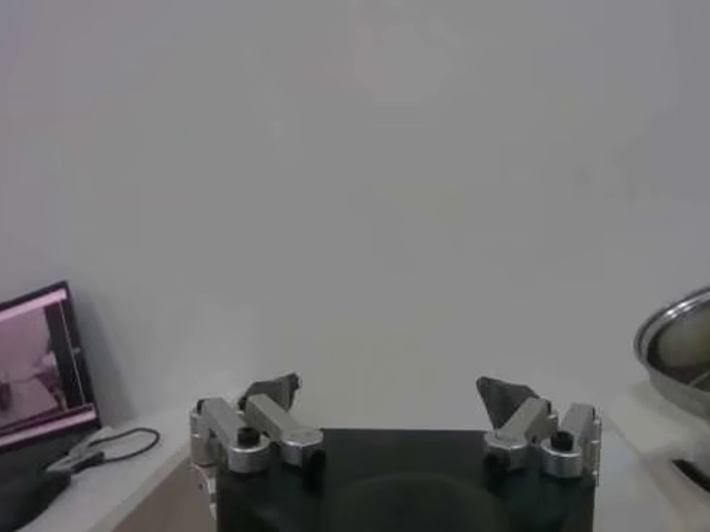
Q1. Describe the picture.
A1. A robot gripper with two open metal fingers faces a plain pale wall, with a lit screen on a white surface at the left and part of a round, metal-rimmed pot or lid at the right.

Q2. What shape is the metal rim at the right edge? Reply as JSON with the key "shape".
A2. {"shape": "round"}

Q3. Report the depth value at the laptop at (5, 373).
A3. 0.802 m.

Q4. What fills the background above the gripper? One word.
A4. Wall

